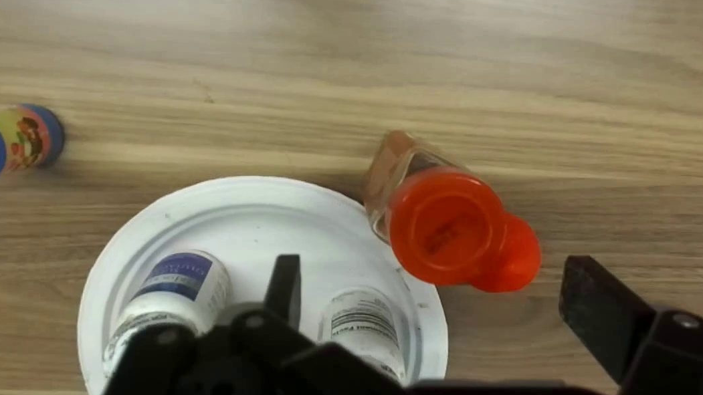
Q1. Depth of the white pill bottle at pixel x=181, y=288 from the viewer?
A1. Depth: 25.0 centimetres.

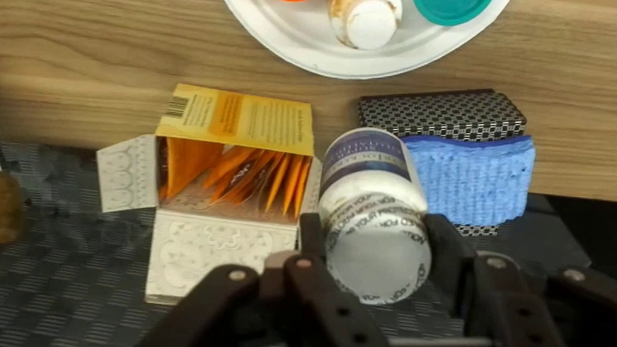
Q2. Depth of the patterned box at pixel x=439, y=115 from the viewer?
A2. Depth: 33.2 centimetres.

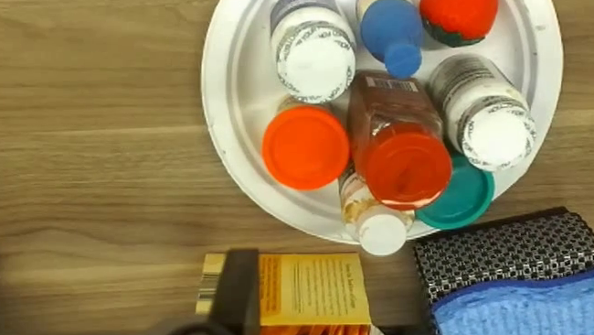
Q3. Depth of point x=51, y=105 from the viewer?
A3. Depth: 43.2 centimetres.

